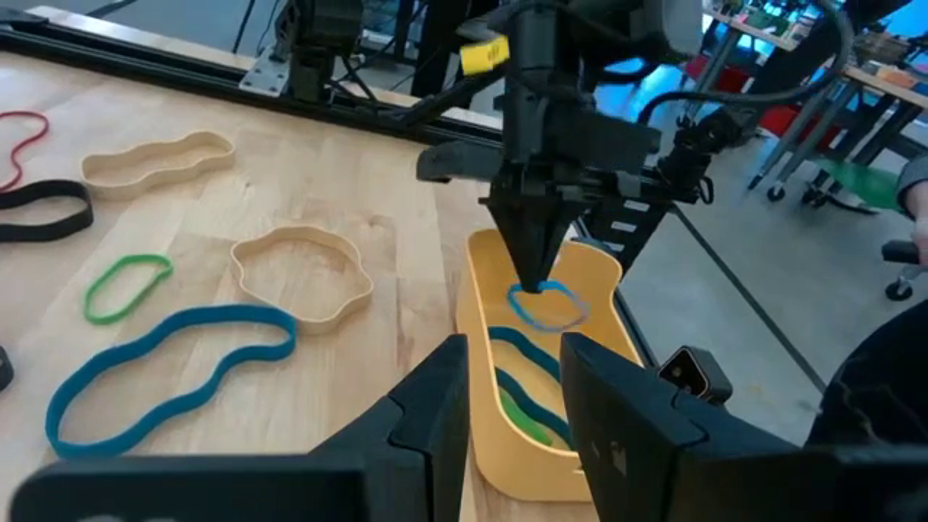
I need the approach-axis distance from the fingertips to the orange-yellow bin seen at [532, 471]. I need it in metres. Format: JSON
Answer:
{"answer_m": 0.11}
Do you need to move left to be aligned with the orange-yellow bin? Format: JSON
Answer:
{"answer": false}
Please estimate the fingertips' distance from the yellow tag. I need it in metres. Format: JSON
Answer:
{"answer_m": 0.31}
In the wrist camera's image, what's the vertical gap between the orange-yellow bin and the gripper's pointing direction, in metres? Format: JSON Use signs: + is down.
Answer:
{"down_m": 0.14}
